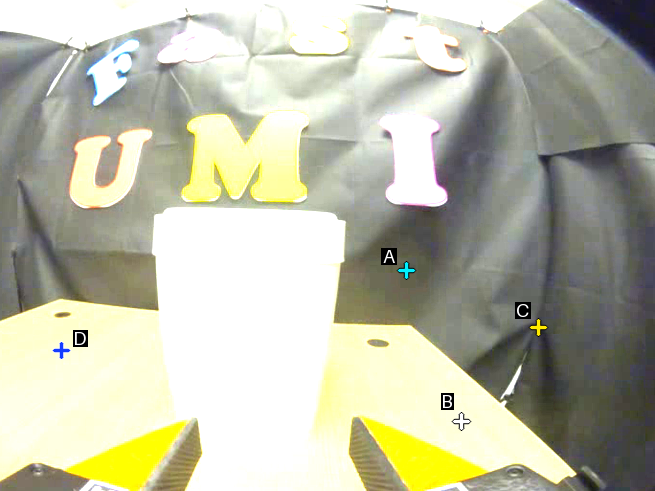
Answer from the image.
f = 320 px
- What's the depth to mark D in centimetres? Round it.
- 41 cm
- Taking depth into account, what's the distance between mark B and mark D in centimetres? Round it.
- 76 cm
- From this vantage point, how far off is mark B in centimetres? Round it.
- 36 cm
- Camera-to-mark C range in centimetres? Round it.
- 72 cm
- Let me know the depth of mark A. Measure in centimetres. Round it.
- 80 cm
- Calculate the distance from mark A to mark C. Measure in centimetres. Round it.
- 47 cm
